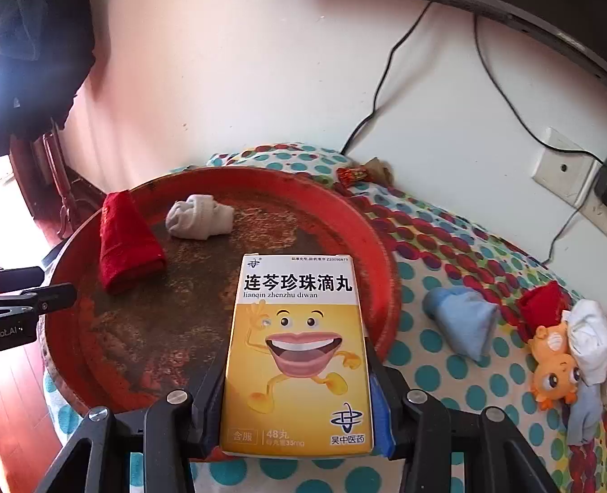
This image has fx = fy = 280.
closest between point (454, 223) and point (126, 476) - Point (126, 476).
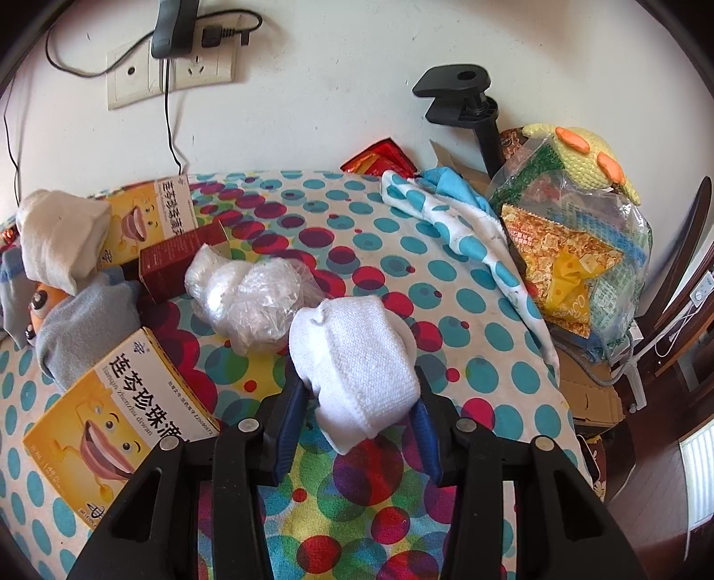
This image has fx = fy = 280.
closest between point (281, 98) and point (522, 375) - Point (522, 375).
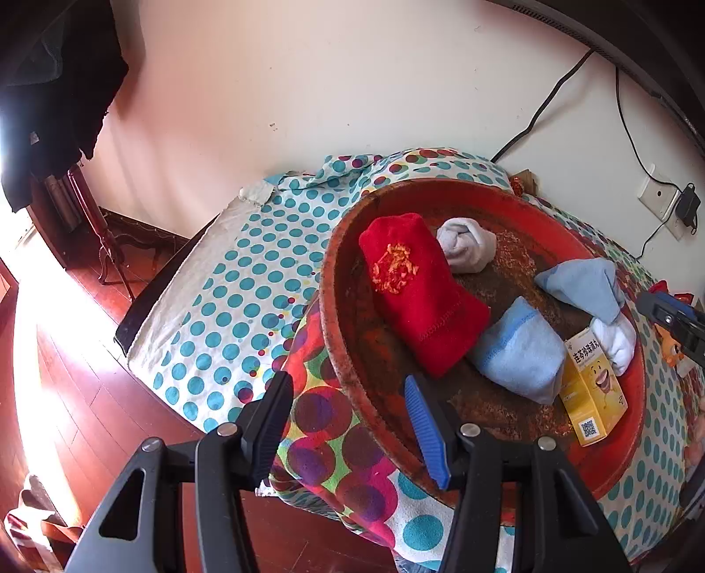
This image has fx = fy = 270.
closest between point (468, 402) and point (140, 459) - Point (140, 459).
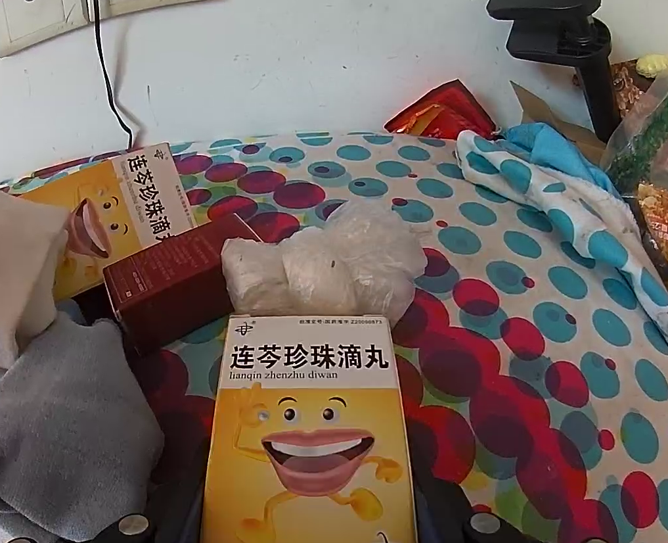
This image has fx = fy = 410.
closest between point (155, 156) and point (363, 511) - Point (363, 511).
